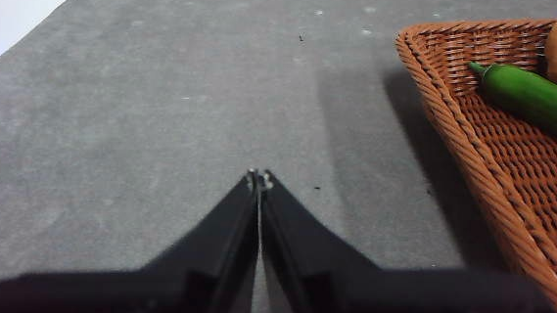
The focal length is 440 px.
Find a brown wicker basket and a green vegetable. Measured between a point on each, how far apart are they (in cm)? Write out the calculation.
Brown wicker basket: at (511, 163), depth ≈ 29.6 cm
Green vegetable: at (522, 92), depth ≈ 32.5 cm
Offset in the image plane ≈ 5.4 cm
Depth offset = 32.5 − 29.6 = 2.9 cm
Total distance = √(offset in the image plane² + depth offset²) = √(5.4² + 2.9²) = 6.1 cm
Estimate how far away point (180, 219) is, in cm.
28.1
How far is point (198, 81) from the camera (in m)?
0.432
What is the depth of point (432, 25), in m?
0.367
